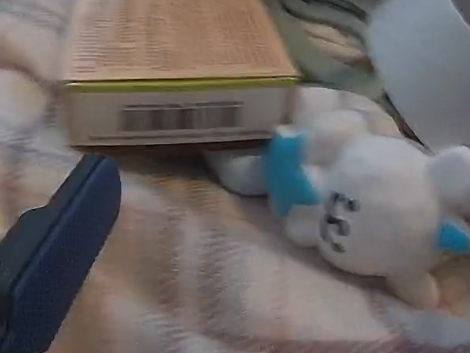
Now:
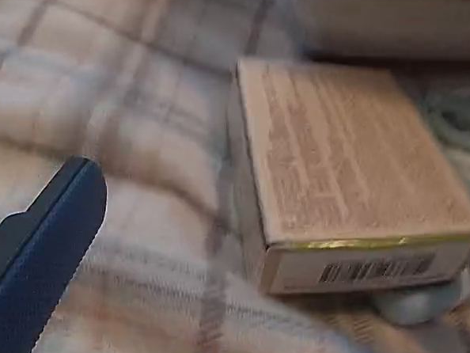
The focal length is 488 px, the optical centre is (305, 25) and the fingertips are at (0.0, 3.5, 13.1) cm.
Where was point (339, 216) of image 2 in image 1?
[134, 62]
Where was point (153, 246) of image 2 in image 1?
out of view
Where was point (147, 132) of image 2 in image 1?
[0, 22]
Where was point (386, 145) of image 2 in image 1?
[207, 7]
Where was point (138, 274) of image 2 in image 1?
out of view
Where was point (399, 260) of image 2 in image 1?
[202, 107]
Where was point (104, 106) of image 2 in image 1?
out of view
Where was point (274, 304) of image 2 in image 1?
[79, 153]
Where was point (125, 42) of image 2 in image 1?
out of view
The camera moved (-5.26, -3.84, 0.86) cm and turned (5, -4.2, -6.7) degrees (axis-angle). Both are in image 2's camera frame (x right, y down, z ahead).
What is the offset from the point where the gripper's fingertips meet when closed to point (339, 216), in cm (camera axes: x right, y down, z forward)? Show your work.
In image 1: (134, 62)
Lens distortion: significant, but it mostly cancels in the depth
Without the rotation = (134, 62) rotated by (-5, 4.2, 6.7) degrees = (166, 86)
Parallax in x = 166 - 339 = -173 px
Pixels from centre = 166 - 305 = -139 px
Depth = (focal length · move right - pixels from centre · move ahead) / parallax = (488 · (-5.26) - (-139) · 0.86) / (-173) = (-2566.88 - (-119.54)) / (-173) = -2447.34 / (-173) = 14.1 cm
Right of the camera ≈ 1.1 cm
Down from the camera ≈ 5.9 cm
From the fingertips = (right, down, depth) - fingertips = (1.1, 5.9, 14.1) - (0.0, 3.5, 13.1) = (1.1, 2.4, 1.0) cm
Between the fingers? no
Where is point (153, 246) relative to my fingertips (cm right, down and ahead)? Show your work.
In image 1: out of view, so can't triangulate
Depth by eye ≈ 12.7 cm
Right of the camera ≈ -4.4 cm
Down from the camera ≈ 6.4 cm
From the fingertips = (right, down, depth) - fingertips = (-4.4, 6.4, 12.7) - (0.0, 3.5, 13.1) = (-4.4, 2.9, -0.4) cm
Between the fingers? no
